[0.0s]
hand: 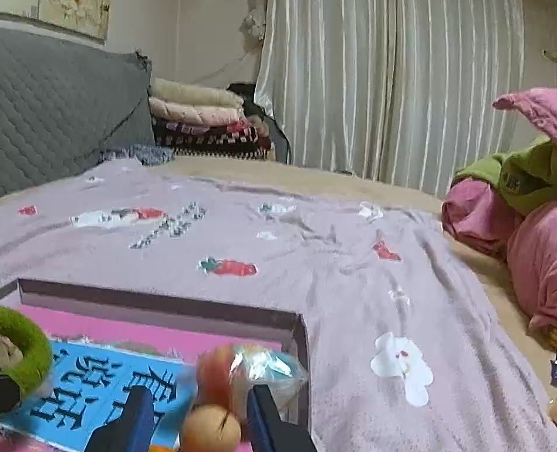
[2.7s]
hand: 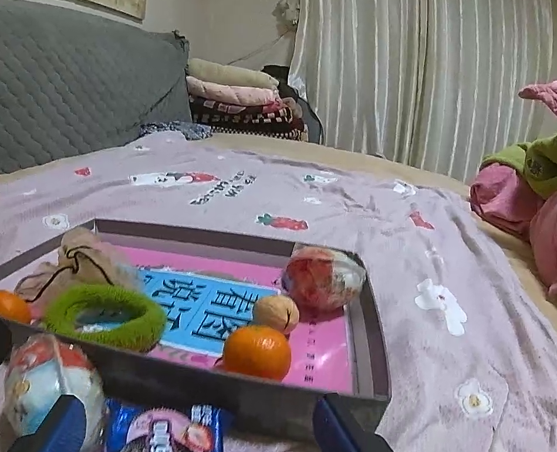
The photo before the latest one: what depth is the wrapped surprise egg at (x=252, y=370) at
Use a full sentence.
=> The z-distance from the camera to the wrapped surprise egg at (x=252, y=370) is 18.8 cm.
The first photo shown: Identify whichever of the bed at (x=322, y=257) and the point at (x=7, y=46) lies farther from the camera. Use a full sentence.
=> Of the bed at (x=322, y=257) and the point at (x=7, y=46), the one with the larger depth is the point at (x=7, y=46).
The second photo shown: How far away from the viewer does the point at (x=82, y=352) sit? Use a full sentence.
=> The point at (x=82, y=352) has a depth from the camera of 15.4 cm.
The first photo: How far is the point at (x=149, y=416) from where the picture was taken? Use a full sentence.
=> Along the camera's viewing axis, the point at (x=149, y=416) is 9.6 cm out.
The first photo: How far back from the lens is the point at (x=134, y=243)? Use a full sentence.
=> The depth of the point at (x=134, y=243) is 51.3 cm.
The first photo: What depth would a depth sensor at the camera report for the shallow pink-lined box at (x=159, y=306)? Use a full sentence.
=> The image puts the shallow pink-lined box at (x=159, y=306) at a depth of 31.6 cm.
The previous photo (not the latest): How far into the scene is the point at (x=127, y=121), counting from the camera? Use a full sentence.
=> The depth of the point at (x=127, y=121) is 156.7 cm.
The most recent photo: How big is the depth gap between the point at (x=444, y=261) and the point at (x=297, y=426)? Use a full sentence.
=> The additional distance from the camera to the point at (x=444, y=261), beyond the point at (x=297, y=426), is 31.8 cm.
